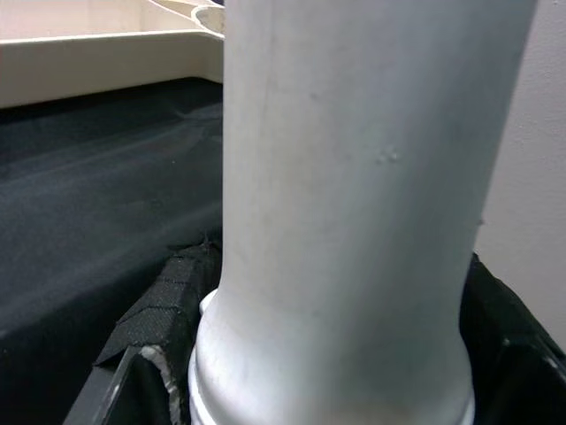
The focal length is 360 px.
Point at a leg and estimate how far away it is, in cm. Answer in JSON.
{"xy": [354, 222], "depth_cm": 5.0}
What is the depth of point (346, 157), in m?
0.047
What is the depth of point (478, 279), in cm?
7.3
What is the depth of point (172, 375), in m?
0.062
